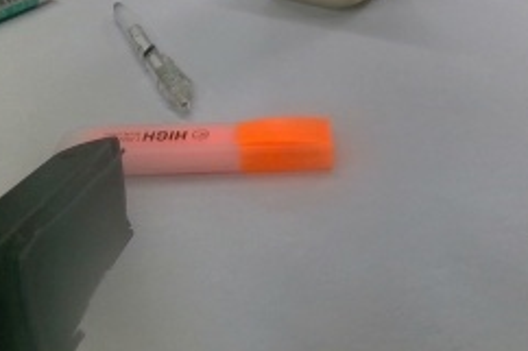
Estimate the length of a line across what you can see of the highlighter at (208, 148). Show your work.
Real size ~ 2.1 cm
Edge pixels: (207, 124), (209, 172)
Size in the image = sqrt((209 - 207)**2 + (172 - 124)**2) = 48 px
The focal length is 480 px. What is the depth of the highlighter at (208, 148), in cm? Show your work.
Depth = focal length * real size / size in the image = 480 * 2.1 / 48 = 21.0 cm
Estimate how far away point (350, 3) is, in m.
0.317
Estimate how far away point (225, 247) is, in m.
0.174
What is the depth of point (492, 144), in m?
0.209
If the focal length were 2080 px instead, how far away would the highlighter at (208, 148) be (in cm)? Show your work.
Depth = focal length * real size / size in the image = 2080 * 2.1 / 48 = 91.0 cm
